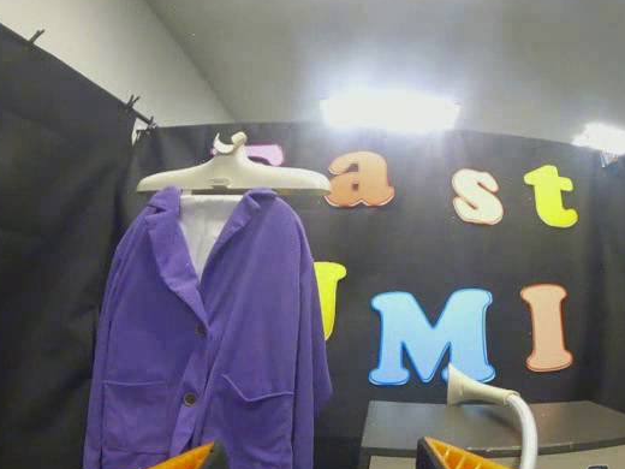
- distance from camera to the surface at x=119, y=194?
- 1.40 m
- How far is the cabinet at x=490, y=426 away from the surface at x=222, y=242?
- 0.55 m
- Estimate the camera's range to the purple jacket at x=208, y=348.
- 0.53 m
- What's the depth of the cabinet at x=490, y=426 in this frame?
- 0.52 m
